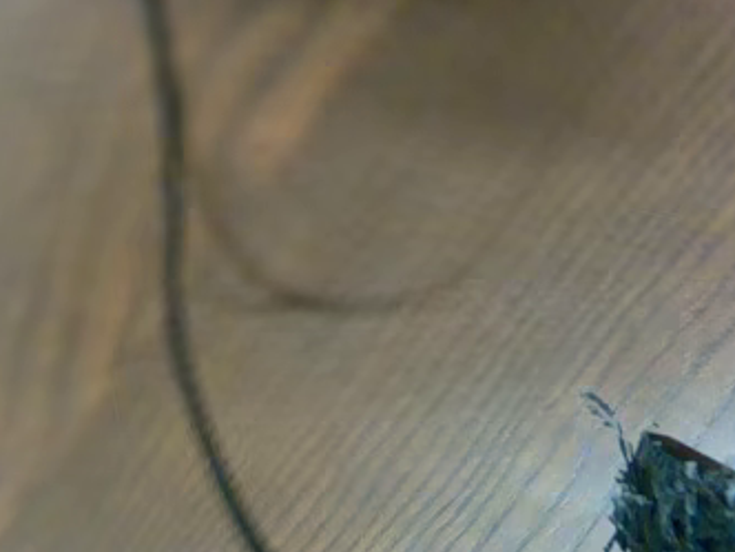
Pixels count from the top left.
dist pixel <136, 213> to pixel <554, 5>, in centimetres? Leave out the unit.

14.5

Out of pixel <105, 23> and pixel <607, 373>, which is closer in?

pixel <607, 373>

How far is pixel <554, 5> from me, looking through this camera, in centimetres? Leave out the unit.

19.5

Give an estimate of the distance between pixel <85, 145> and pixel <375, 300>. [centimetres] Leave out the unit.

11.9

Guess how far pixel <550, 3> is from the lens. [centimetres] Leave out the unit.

19.5

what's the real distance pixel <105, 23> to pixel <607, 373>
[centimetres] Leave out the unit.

19.4

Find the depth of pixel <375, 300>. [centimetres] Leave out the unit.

21.9

